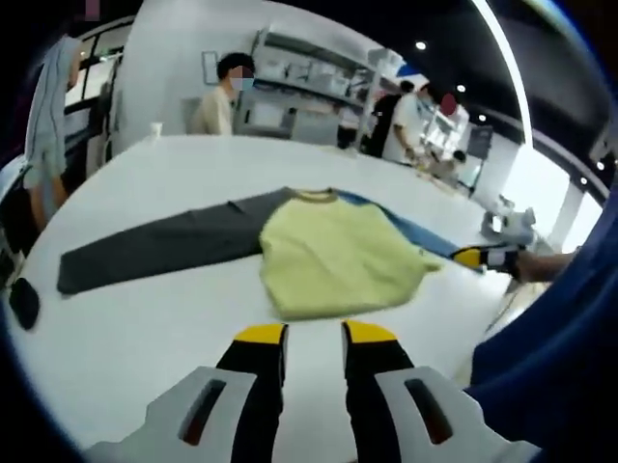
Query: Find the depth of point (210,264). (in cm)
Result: 22.8 cm
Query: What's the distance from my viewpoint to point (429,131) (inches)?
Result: 119.7 in
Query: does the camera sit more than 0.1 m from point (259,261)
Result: yes
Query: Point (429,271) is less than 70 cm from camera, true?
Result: yes
